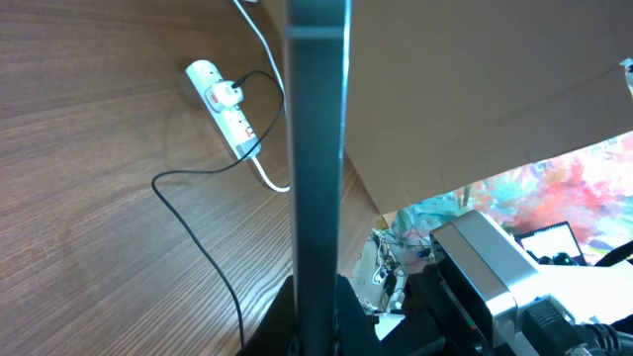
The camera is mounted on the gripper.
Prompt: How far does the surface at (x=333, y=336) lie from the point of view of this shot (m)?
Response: 0.073 m

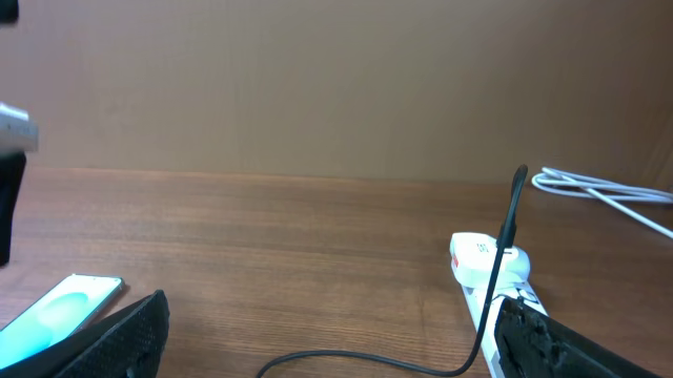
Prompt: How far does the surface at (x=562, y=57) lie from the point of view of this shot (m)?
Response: 0.521 m

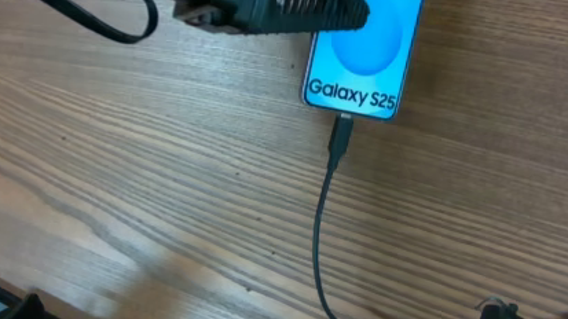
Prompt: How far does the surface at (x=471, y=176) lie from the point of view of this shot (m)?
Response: 0.324 m

